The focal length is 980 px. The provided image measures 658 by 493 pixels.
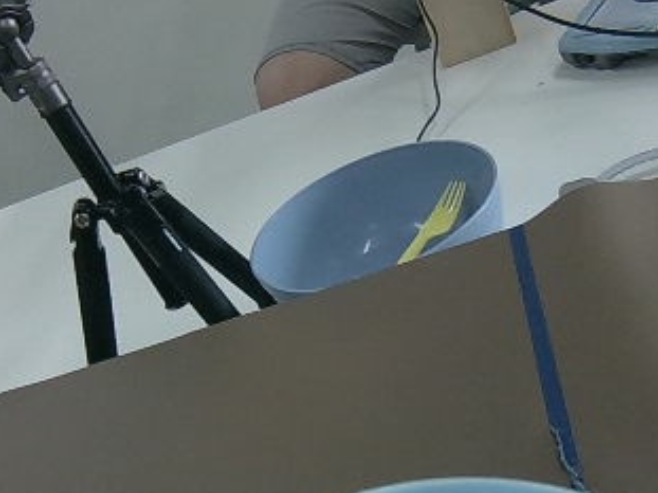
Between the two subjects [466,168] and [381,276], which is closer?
[381,276]

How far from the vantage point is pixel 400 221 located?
80.1cm

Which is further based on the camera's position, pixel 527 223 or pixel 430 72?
pixel 430 72

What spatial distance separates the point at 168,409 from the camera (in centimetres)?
60.6

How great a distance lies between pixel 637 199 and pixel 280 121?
725 mm

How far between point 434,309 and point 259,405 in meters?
0.117

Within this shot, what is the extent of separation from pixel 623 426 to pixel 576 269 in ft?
0.437

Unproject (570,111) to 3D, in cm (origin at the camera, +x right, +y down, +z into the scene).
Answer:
(23.5, -13.2, 96.4)

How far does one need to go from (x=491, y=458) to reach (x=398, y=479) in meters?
0.047

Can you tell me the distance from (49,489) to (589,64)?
0.700m

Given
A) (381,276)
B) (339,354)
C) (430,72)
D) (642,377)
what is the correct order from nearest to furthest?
(642,377) < (339,354) < (381,276) < (430,72)

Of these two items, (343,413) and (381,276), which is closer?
(343,413)

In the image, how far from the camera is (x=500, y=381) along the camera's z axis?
499 mm

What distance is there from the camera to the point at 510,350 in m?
0.517

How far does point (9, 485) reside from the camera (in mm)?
606

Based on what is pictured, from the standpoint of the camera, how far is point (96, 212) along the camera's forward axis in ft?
2.336

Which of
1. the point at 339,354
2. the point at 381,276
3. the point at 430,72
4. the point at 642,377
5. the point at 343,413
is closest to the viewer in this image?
the point at 642,377

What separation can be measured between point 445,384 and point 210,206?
0.647m

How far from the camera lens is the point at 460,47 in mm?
1162

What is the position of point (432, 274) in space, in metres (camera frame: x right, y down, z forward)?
(0.065, 0.017, 0.611)

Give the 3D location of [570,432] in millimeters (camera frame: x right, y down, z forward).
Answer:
(112, 87, 447)

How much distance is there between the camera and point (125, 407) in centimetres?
62.7

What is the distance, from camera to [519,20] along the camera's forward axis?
3.983 feet
